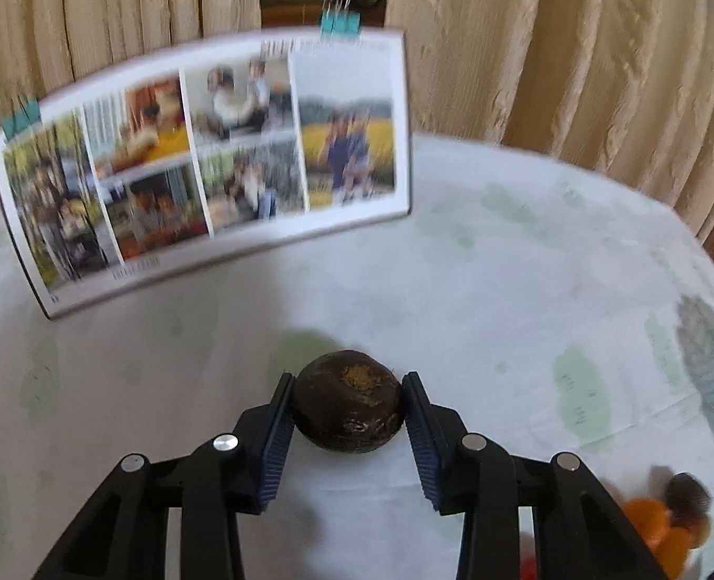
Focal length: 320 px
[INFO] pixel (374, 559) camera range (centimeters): 9.7
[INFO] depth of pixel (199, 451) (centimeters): 6.9
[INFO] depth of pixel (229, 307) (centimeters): 17.8
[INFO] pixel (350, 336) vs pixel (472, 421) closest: pixel (472, 421)
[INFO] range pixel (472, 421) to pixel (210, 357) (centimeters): 13.8
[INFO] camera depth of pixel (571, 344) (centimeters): 17.5
